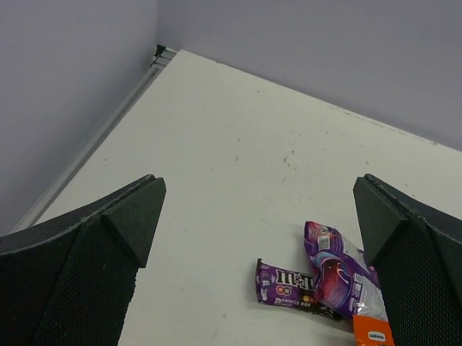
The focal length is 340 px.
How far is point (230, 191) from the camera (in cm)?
54.5
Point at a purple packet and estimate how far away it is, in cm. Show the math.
Location: (280, 286)
Endpoints: (295, 309), (303, 273)
Span in pixels = √((303 - 295)² + (309 - 273)²) = 37 px
Actual span ≈ 4.7 cm
Depth = focal length · actual span / span in pixels = 340 · 4.7 / 37 = 43.2 cm
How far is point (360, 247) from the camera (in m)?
0.541
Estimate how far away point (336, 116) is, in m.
0.773
